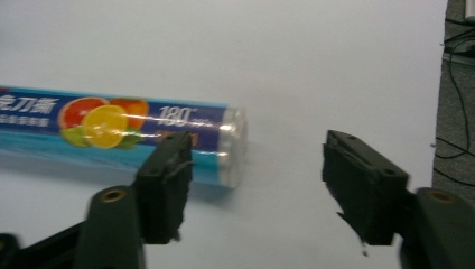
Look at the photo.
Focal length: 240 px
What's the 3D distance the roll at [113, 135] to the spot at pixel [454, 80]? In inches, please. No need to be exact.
53
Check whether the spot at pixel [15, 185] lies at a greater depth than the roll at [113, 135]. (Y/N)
Y
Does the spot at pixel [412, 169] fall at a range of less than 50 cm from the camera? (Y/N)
Y
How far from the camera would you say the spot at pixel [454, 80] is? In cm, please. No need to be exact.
104
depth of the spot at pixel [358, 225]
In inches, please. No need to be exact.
3
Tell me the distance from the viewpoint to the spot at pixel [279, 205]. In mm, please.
188
